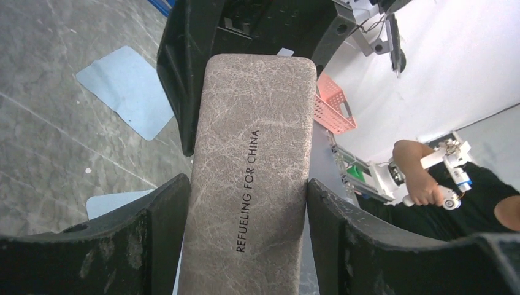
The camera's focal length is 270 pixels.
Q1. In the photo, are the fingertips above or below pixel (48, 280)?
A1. above

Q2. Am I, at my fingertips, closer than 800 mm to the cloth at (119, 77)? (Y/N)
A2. Y

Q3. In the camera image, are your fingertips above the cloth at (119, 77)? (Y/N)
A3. N

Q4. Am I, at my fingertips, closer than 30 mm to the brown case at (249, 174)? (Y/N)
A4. Y

